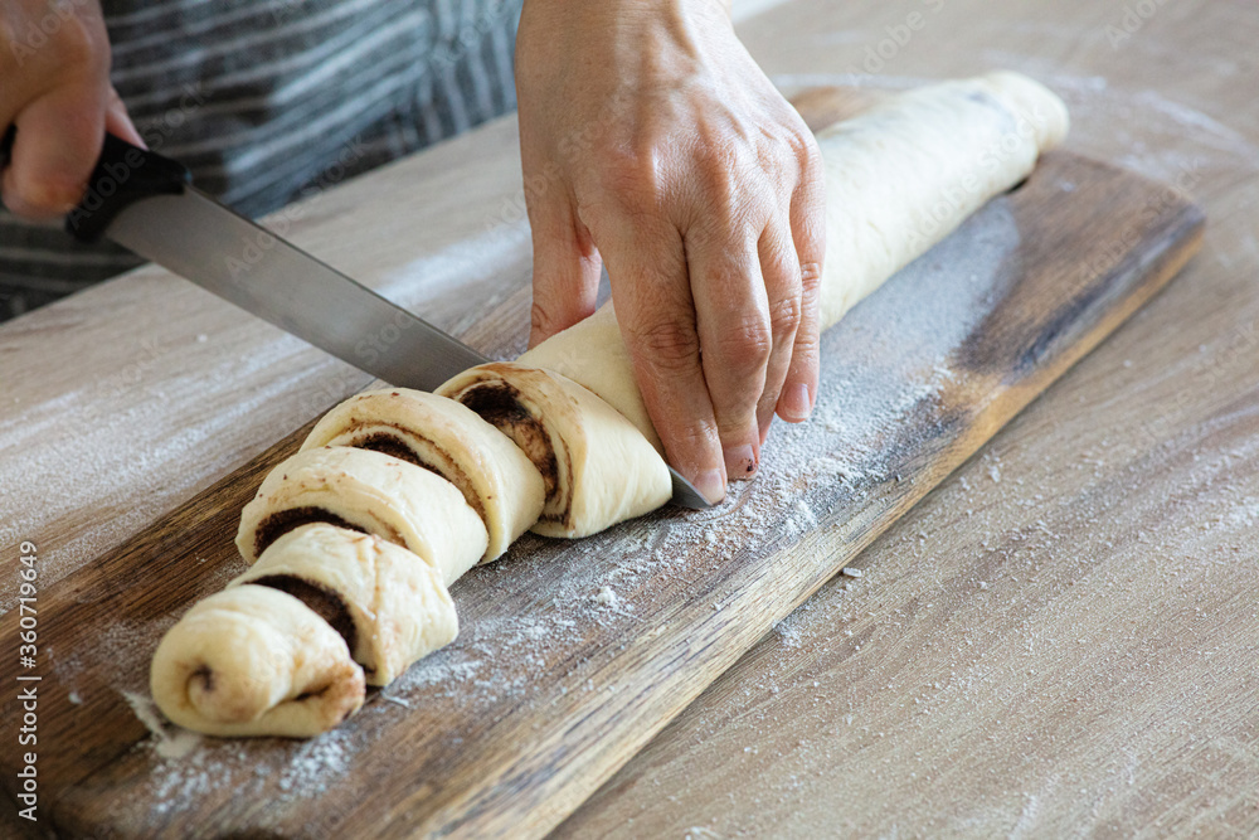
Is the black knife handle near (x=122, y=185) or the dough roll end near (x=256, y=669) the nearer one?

The dough roll end

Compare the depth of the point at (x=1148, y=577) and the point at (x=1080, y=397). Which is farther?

The point at (x=1080, y=397)

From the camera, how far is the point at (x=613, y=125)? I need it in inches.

14.7 inches

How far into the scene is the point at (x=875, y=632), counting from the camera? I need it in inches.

14.8 inches

